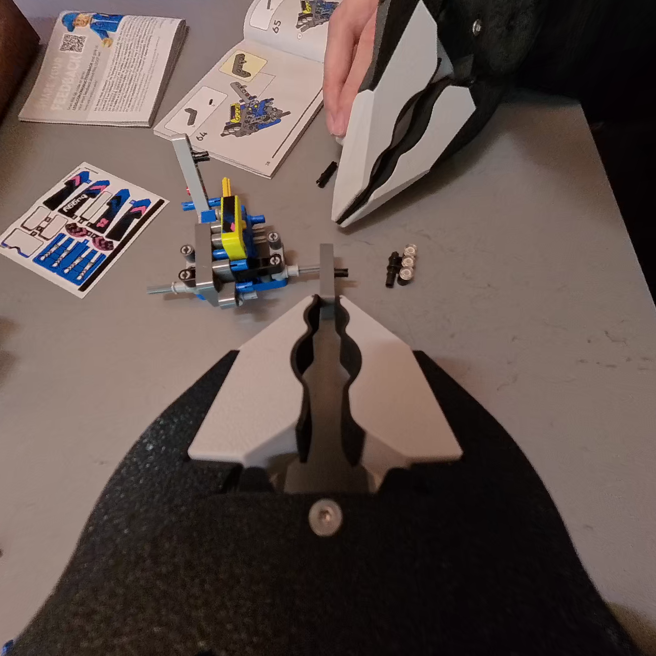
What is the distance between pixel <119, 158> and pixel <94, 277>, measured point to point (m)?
0.102
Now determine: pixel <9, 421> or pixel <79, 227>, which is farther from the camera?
pixel <79, 227>
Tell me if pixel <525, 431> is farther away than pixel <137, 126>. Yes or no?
No.
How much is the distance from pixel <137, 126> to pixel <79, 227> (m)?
0.098
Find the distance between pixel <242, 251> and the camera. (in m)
0.135
